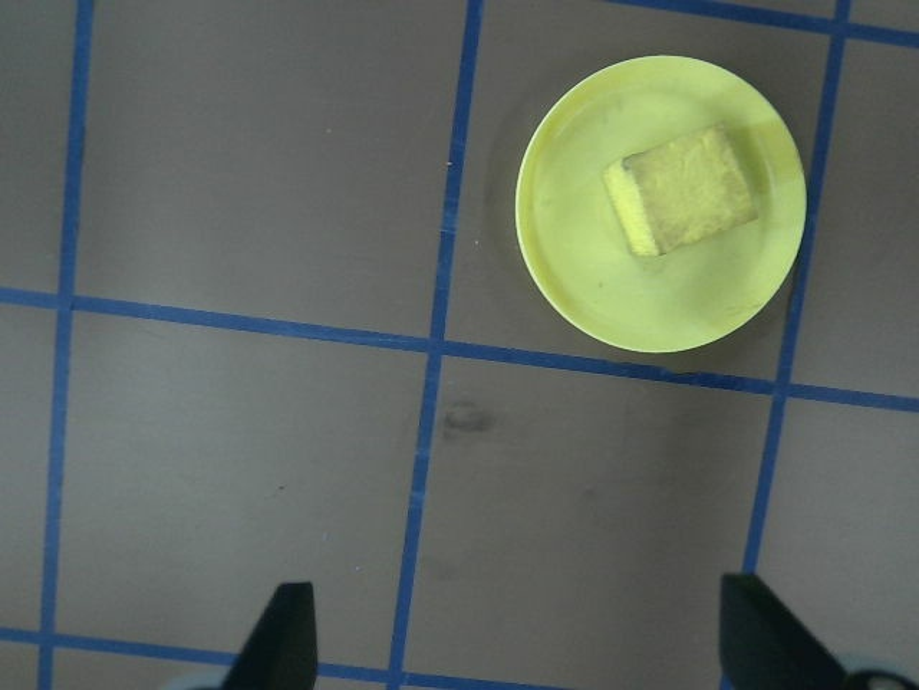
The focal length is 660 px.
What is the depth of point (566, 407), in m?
0.46
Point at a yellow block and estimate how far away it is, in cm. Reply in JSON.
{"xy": [678, 193], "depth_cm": 43.4}
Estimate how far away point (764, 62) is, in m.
0.43
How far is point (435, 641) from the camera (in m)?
0.47
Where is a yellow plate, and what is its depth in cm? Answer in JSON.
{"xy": [684, 298], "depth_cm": 44.2}
